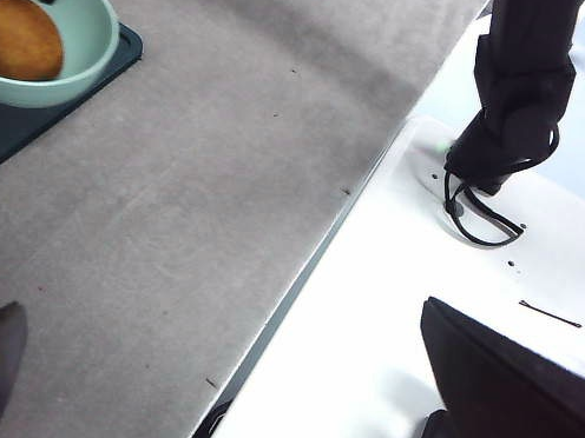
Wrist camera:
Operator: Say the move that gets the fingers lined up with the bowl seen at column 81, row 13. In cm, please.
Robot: Left by 12.6 cm and up by 4.8 cm.
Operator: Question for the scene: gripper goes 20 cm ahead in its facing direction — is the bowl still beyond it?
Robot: Yes.
